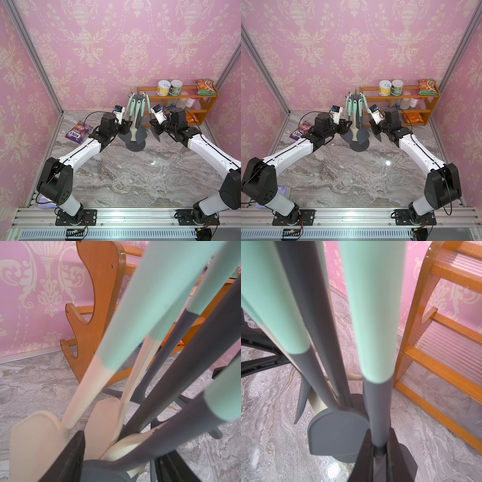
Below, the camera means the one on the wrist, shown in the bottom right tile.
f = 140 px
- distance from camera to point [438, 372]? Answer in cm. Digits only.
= 21.3
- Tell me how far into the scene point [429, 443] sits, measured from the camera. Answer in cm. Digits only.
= 29.6
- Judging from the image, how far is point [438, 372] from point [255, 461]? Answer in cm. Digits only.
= 39.3
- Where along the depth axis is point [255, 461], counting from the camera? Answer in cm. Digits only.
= 30.7
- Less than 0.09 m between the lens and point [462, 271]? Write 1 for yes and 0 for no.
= 0
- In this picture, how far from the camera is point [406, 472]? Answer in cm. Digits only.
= 6.0
